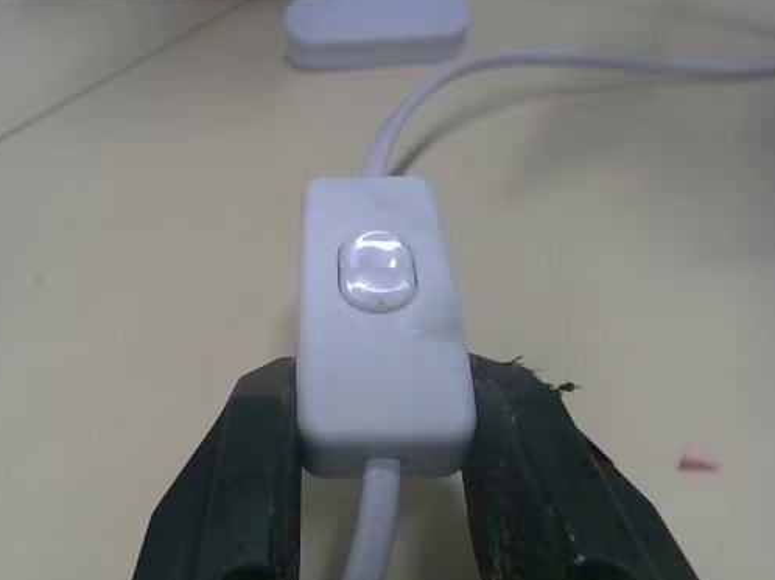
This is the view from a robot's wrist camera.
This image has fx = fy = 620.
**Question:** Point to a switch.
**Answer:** (382,310)

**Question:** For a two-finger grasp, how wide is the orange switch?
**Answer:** I can't spot any orange switch.

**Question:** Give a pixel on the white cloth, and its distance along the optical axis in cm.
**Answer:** This photo doesn't show any white cloth.

